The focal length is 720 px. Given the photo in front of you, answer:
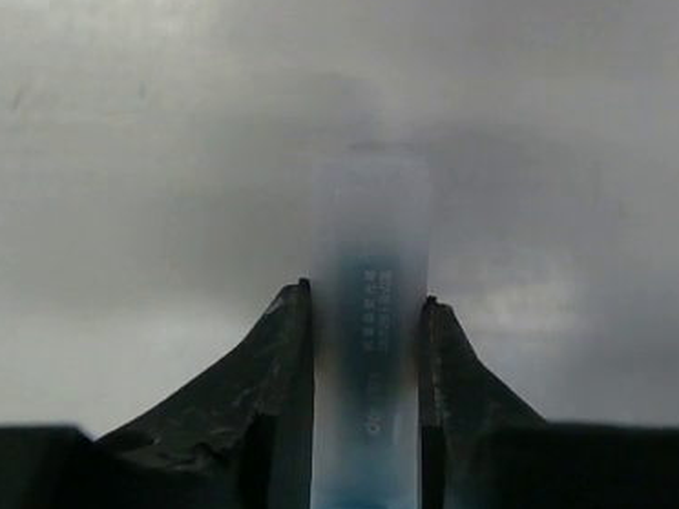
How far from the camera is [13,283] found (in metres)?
0.16

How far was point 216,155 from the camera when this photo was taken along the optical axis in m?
0.15

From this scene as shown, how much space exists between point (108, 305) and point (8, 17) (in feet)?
0.20

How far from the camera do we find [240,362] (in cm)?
10.5

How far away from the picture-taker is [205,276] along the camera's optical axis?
162 millimetres

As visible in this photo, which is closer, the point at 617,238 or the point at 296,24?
the point at 296,24

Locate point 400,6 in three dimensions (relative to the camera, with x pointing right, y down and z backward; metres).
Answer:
(0.013, -0.051, -0.144)

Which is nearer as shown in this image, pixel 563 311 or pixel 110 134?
pixel 110 134

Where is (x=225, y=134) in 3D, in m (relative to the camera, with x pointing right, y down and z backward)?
(-0.024, -0.025, -0.151)

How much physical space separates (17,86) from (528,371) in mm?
130

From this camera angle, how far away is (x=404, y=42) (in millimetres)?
147

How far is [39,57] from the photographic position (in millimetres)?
144

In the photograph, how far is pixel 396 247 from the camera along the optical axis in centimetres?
14.7

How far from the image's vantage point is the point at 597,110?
0.505ft

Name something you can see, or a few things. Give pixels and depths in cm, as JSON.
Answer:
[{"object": "pale blue translucent plastic marker", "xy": [369, 227], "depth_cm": 14.7}]

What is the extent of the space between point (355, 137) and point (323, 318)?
3.9cm
